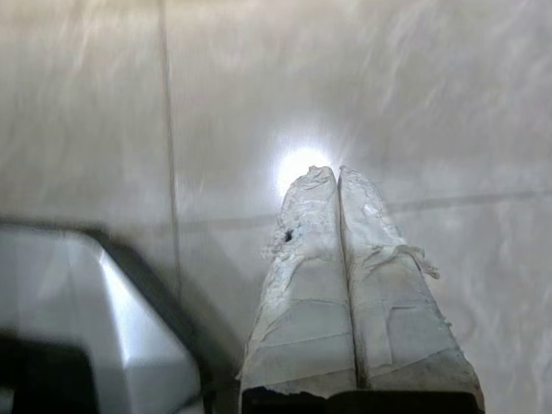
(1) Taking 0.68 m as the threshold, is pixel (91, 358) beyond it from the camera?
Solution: No.
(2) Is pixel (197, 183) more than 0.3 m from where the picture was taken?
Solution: Yes.
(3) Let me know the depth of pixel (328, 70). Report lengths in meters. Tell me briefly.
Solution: About 0.617 m.
